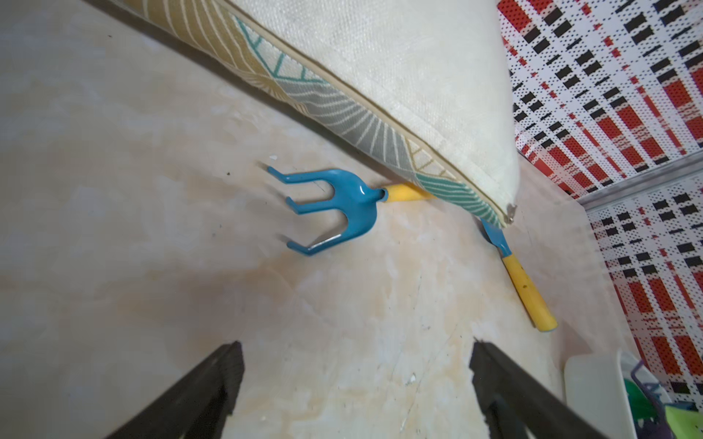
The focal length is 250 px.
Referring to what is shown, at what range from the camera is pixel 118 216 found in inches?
5.99

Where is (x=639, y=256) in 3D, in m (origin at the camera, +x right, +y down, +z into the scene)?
(0.707, 0.092, 0.612)

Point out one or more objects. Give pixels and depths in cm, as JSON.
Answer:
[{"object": "pillow", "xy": [418, 76], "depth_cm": 15.7}]

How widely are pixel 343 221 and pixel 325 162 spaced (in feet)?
0.204

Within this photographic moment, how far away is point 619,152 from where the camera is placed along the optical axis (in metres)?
0.603

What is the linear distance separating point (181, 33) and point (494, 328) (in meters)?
0.389

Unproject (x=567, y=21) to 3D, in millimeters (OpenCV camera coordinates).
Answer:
(369, -319, 427)

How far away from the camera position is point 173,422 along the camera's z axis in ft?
0.209

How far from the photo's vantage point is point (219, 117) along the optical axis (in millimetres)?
211

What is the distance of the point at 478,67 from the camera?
16.8cm

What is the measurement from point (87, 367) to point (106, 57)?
7.74 inches

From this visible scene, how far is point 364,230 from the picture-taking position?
226mm

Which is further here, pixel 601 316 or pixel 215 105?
pixel 601 316

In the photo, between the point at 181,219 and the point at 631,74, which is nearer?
the point at 181,219

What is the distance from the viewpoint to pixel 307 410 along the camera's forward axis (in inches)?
6.57

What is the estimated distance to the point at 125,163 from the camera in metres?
0.164

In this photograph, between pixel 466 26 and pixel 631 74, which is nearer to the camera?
pixel 466 26

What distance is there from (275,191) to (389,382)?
0.178 meters
